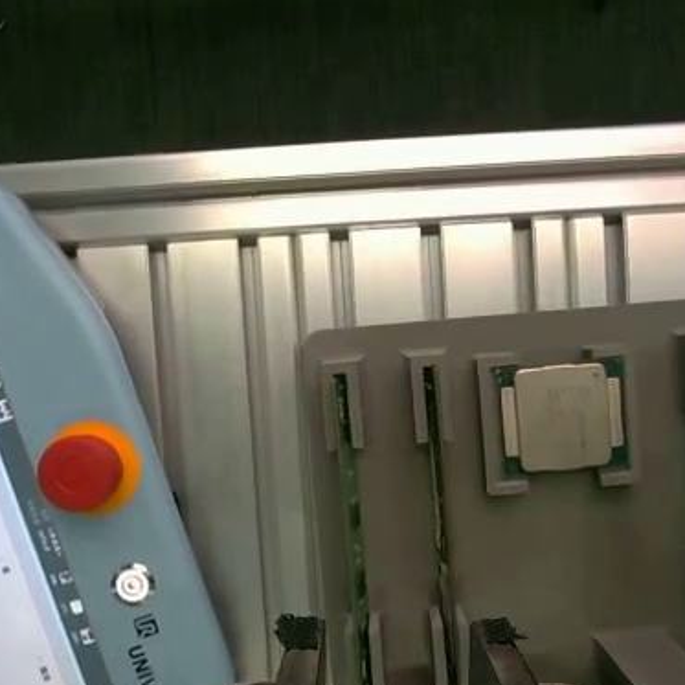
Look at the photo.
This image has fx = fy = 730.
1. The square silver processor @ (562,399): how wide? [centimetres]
Around 3.8 cm
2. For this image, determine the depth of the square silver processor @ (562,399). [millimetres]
Around 297 mm
